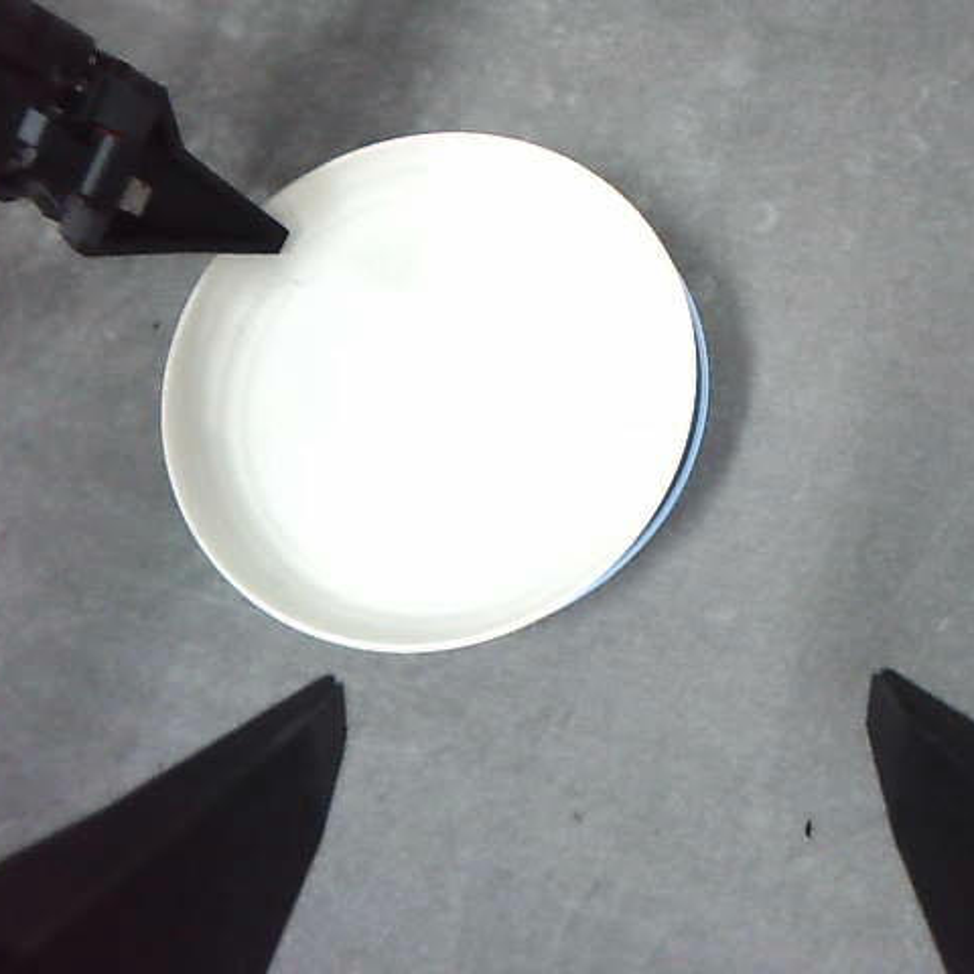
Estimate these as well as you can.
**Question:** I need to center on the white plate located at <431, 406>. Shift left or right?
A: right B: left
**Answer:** B

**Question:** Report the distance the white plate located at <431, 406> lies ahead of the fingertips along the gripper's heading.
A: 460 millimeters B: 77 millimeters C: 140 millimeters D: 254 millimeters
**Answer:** D

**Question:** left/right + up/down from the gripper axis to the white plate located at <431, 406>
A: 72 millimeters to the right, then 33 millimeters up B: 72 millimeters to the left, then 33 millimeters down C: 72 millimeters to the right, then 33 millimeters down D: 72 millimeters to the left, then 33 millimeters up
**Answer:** B

